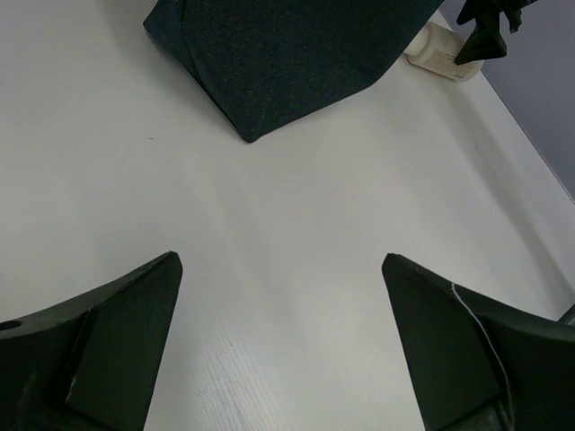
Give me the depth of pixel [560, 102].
707 millimetres
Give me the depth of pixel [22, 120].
333 millimetres
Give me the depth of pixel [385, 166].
503 millimetres
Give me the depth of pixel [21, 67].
354 millimetres
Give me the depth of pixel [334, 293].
390 millimetres
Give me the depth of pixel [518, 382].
65 millimetres
